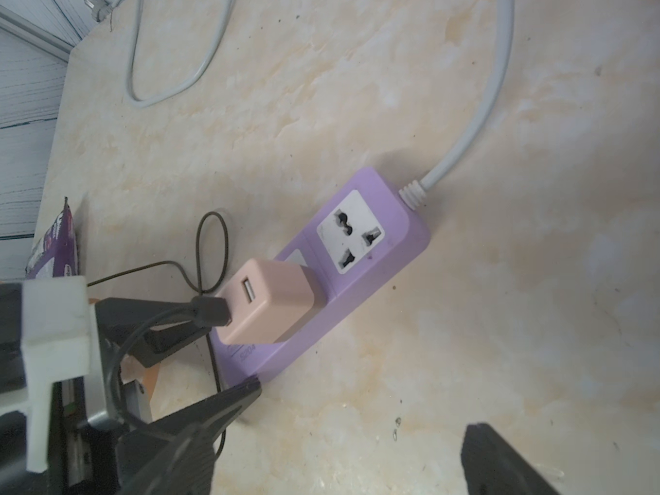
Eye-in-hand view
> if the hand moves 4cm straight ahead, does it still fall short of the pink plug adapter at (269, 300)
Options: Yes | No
Yes
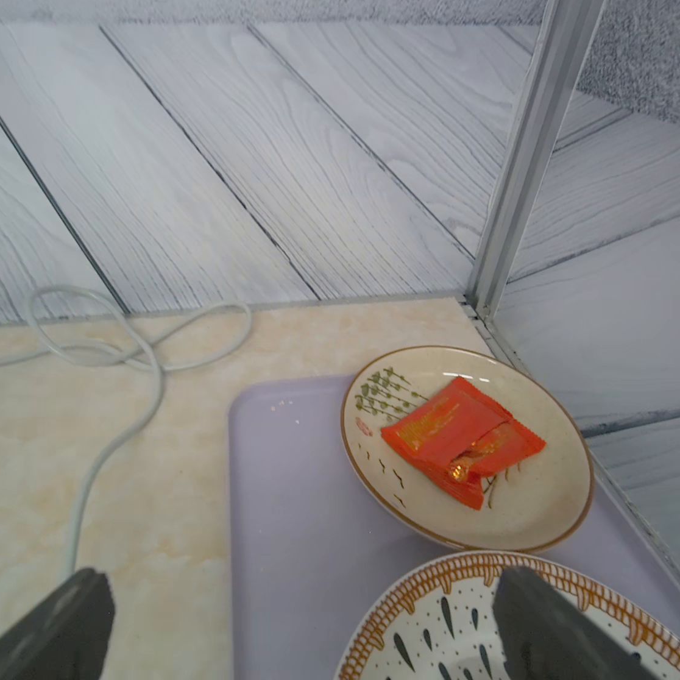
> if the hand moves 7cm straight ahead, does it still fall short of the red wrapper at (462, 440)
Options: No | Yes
Yes
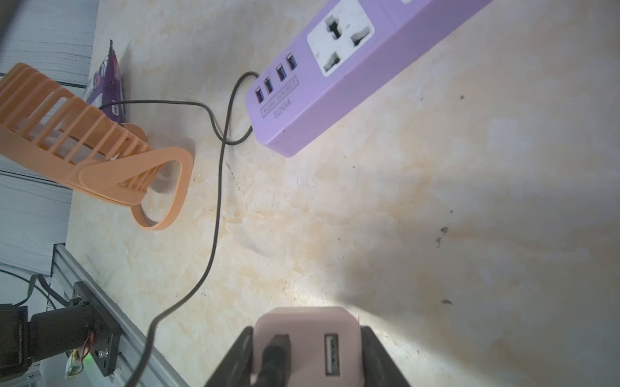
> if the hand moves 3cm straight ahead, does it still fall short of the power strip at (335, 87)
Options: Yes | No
Yes
